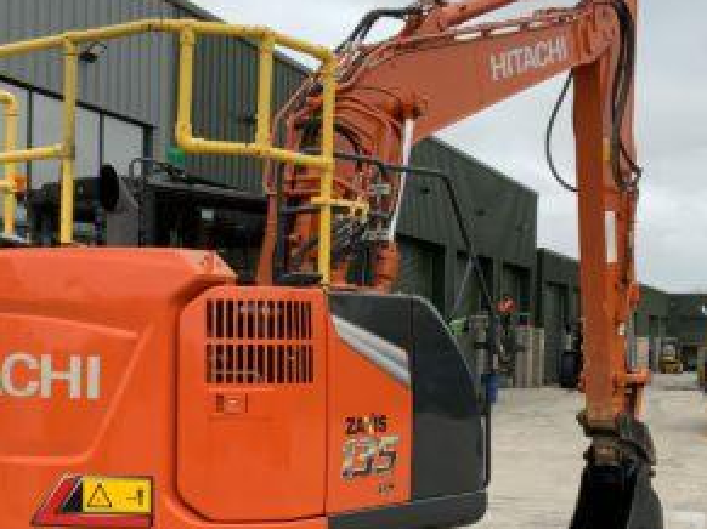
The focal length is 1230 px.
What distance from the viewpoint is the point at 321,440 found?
484 cm

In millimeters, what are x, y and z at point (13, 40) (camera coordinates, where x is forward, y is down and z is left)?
(15292, -2733, 4164)

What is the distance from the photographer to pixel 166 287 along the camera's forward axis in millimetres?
4527

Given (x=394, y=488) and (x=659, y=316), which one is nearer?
(x=394, y=488)

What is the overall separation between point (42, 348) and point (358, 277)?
1.56m

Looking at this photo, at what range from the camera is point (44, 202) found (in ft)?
18.1

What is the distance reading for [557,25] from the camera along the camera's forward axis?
7530 millimetres

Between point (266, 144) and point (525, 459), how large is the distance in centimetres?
1354

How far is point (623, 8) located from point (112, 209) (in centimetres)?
429

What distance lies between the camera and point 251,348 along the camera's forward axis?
15.2 ft

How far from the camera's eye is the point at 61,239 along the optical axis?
195 inches

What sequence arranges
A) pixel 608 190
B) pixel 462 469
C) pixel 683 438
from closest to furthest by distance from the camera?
pixel 462 469 < pixel 608 190 < pixel 683 438

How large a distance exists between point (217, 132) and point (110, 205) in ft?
36.0

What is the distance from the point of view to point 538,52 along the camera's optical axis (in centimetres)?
736

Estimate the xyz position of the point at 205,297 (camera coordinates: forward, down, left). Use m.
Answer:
(4.57, 0.12, 0.55)

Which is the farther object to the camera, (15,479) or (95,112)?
(95,112)

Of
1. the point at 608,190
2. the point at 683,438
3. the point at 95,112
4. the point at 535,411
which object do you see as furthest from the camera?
the point at 535,411

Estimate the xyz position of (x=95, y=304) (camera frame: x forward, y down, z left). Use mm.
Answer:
(4588, 151, 963)

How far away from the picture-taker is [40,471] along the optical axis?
4.62 metres

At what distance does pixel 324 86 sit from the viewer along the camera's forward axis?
5.48 m

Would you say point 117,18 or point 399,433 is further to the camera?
point 117,18

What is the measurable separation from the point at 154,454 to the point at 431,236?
2703 cm

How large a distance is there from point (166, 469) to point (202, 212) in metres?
1.30
